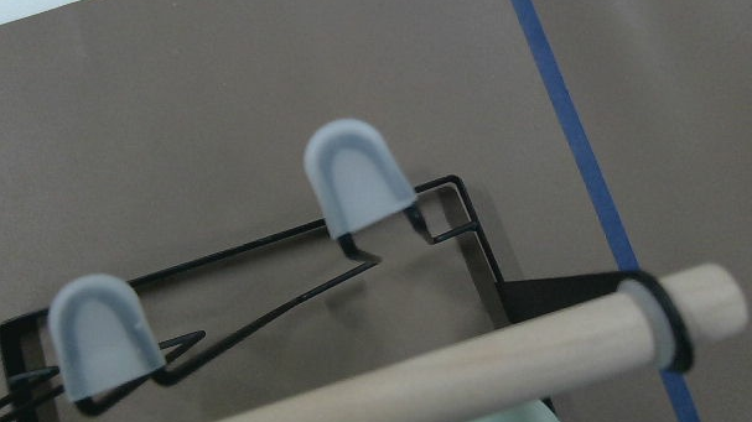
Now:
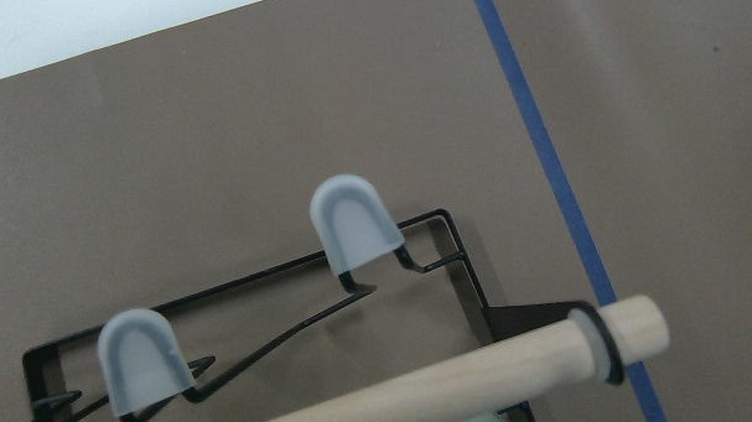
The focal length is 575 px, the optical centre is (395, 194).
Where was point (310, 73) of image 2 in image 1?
[311, 27]
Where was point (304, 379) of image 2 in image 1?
[302, 357]
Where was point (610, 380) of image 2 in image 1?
[672, 367]
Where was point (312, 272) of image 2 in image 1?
[313, 243]
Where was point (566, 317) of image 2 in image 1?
[616, 290]
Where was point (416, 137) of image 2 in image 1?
[426, 98]
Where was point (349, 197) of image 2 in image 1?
[352, 146]
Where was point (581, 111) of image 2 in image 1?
[607, 72]
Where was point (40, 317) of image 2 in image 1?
[18, 287]
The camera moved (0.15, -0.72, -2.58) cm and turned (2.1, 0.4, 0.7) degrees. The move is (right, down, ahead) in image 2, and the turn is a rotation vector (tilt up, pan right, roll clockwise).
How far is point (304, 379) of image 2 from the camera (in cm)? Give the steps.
Match in image 1: (302, 357)
Lens distortion: small
Without the rotation = (302, 357) rotated by (-2.1, -0.4, -0.7) degrees = (299, 381)
Parallax in x = 299 - 304 = -5 px, too small to triangulate
Depth by eye ~ 30.0 cm
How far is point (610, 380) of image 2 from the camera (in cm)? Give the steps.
Match in image 1: (672, 367)
Lens distortion: small
Without the rotation = (672, 367) rotated by (-2.1, -0.4, -0.7) degrees = (673, 386)
Parallax in x = 673 - 610 = 63 px
Pixels from centre = 673 - 395 = 278 px
Depth = (focal length * move right - pixels from centre * move ahead) / parallax = (575 * 0.15 - 278 * (-2.58)) / 63 = (86.25 - (-717.24)) / 63 = 803.49 / 63 = 12.8 cm
